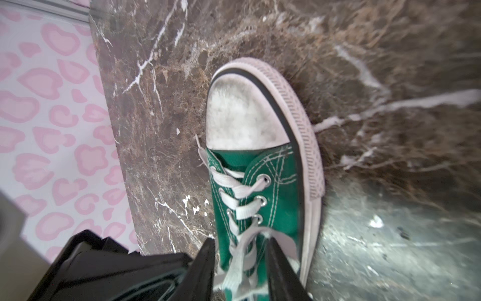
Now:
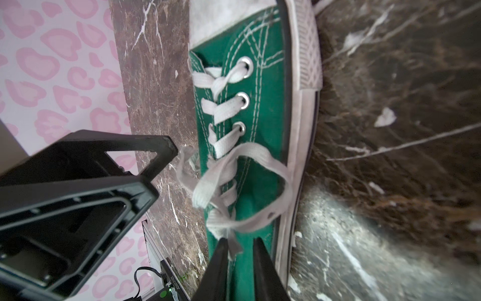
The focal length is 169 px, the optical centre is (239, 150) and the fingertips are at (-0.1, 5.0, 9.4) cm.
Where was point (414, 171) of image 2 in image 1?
[400, 265]
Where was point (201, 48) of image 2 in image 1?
[221, 152]
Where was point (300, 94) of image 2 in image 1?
[310, 203]
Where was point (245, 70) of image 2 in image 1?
[264, 182]
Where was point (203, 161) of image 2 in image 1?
[224, 248]
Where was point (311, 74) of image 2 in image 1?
[318, 188]
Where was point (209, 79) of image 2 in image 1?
[229, 180]
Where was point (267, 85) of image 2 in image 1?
[283, 196]
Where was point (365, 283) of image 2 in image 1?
out of view
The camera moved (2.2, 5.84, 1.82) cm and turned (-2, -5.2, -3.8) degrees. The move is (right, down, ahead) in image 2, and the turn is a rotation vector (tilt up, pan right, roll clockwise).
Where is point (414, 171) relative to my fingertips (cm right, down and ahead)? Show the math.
Match in image 1: (400, 265)
Lens distortion: small
Without the rotation = (400, 265) rotated by (2, 5.2, 3.8) degrees = (419, 278)
Shift in y = 278 - 171 = 107 px
Pixels from centre = 278 - 150 = 128 px
Depth = (focal length * move down - pixels from centre * move ahead) / shift = (169 * 5.84 - 128 * 1.82) / 107 = (986.96 - 232.96) / 107 = 754 / 107 = 7.0 cm
Right of the camera = (x - centre x) * depth / focal length = (414 - 239) * 7.0 / 169 = 7.2 cm
Down from the camera = (y - centre y) * depth / focal length = (171 - 150) * 7.0 / 169 = 0.9 cm
From the fingertips = (right, down, depth) - fingertips = (7.2, 0.9, 7.0) - (-0.1, 5.0, 9.4) = (7.3, -4.1, -2.4) cm
Between the fingers? no
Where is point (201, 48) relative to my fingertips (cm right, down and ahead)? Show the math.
Match in image 1: (221, 152)
Lens distortion: small
Without the rotation = (221, 152) rotated by (2, 5.2, 3.8) degrees = (236, 145)
Shift in y = 145 - 48 = 97 px
Pixels from centre = 145 - 150 = -5 px
Depth = (focal length * move down - pixels from centre * move ahead) / shift = (169 * 5.84 - (-5) * 1.82) / 97 = (986.96 - (-9.1)) / 97 = 996.06 / 97 = 10.3 cm
Right of the camera ≈ -2.3 cm
Down from the camera ≈ -5.8 cm
From the fingertips = (right, down, depth) - fingertips = (-2.3, -5.8, 10.3) - (-0.1, 5.0, 9.4) = (-2.2, -10.8, 0.9) cm
Between the fingers? no
